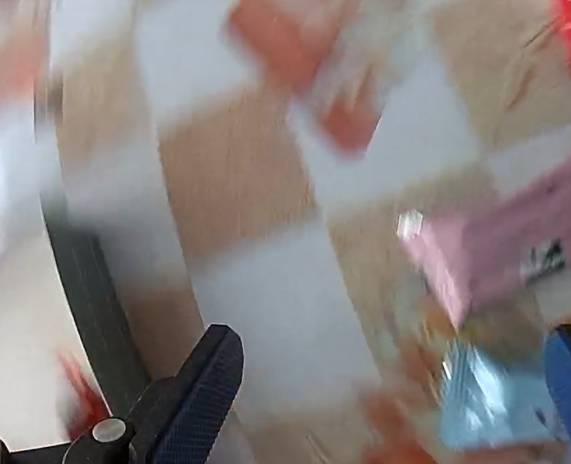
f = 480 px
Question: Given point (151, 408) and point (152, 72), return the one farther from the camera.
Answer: point (152, 72)

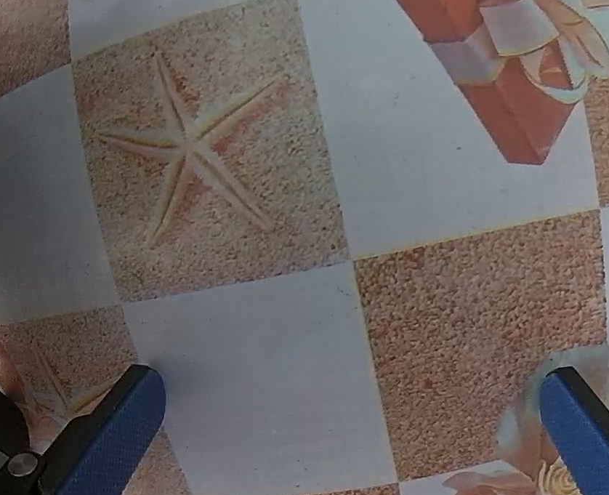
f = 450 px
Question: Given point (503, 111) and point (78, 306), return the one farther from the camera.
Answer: point (78, 306)

